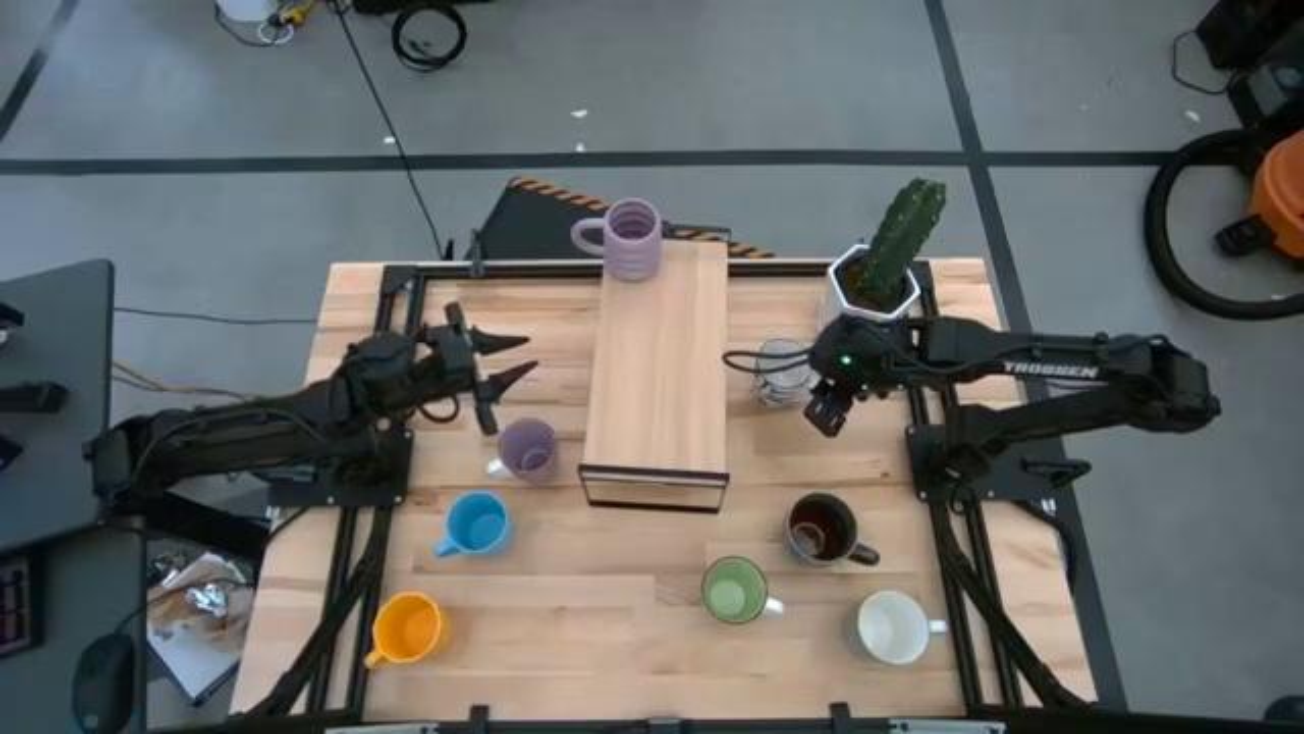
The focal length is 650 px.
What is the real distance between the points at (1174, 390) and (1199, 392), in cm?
2.2
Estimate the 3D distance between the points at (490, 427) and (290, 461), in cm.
28.7
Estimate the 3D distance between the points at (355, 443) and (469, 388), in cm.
19.2
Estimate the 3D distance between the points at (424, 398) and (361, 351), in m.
0.108
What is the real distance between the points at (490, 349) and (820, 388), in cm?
46.6
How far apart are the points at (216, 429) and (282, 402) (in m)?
0.073
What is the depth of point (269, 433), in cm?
79.1
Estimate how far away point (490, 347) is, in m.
0.893
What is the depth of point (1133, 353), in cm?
67.7
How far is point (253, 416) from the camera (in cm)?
77.4
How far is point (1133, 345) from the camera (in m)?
0.681
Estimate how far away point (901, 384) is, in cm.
80.5
